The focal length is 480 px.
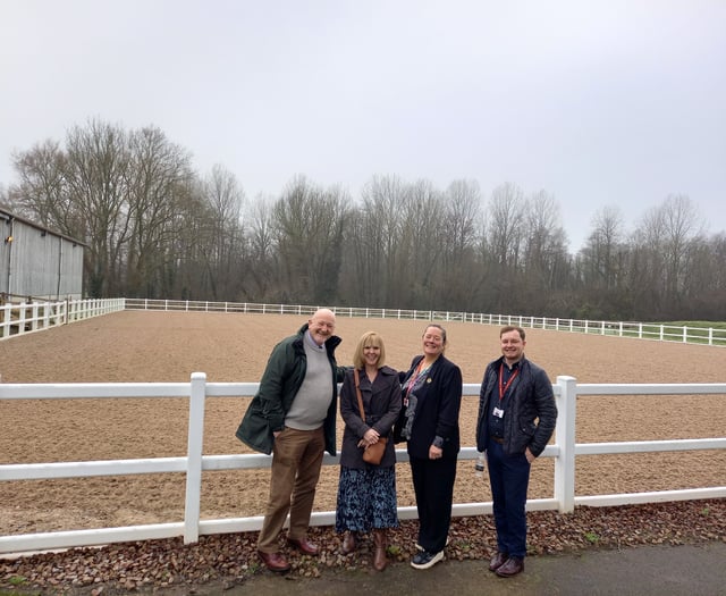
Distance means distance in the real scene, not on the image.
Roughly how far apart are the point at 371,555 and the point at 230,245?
63.4 meters

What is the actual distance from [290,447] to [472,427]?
4.48m

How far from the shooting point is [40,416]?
6.73 m

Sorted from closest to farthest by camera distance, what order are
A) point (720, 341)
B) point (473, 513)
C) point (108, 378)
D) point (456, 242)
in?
point (473, 513)
point (108, 378)
point (720, 341)
point (456, 242)

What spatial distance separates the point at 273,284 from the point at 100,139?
2453 centimetres

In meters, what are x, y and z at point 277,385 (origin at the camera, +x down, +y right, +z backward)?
(0.53, -0.52, -2.95)

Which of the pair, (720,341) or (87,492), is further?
(720,341)

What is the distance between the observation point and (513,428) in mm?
3076

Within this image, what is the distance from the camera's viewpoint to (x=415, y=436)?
308cm

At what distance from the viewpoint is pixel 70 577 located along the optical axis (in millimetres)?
2756

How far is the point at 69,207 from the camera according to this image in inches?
1871

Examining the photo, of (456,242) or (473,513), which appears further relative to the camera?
(456,242)

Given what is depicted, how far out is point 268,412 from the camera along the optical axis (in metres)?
2.97

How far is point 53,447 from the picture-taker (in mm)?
5391

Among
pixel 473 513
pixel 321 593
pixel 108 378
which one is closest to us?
pixel 321 593

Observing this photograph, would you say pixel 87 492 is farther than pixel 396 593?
Yes

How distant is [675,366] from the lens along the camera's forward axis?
15.3 meters

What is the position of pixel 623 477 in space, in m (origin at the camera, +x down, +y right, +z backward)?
(1.95, 2.83, -5.27)

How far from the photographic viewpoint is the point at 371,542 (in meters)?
3.30

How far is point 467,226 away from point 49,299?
52351mm

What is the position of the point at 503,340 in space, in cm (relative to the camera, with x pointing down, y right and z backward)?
(28, 93, -322)

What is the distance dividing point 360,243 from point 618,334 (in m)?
40.9

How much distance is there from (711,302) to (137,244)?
61.5m
